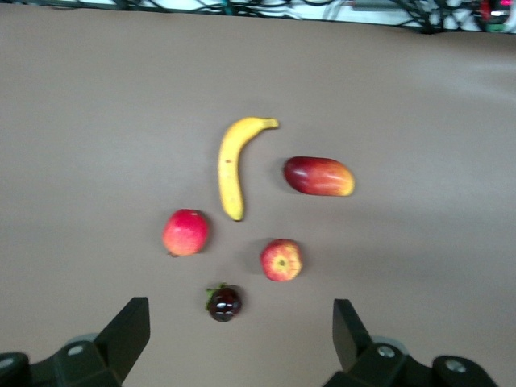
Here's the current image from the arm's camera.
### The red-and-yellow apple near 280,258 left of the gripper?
Nope.

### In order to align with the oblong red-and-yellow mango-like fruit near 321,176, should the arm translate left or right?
Right.

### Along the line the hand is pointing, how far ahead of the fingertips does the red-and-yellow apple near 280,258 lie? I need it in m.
0.348m.

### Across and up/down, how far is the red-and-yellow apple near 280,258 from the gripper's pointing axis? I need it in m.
0.042m right, 0.070m down.

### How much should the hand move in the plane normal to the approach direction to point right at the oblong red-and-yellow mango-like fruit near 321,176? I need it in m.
0.110m right, 0.064m up.

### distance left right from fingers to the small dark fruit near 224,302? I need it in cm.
5.3cm left.

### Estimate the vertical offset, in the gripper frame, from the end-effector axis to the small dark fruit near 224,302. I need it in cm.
15.3cm down.

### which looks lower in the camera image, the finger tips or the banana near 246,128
The finger tips.

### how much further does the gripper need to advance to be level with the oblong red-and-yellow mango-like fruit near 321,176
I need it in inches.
14.2in.

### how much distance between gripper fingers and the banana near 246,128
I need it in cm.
42.0cm.

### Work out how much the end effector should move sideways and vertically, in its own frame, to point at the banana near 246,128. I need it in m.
0.015m left, 0.147m up.

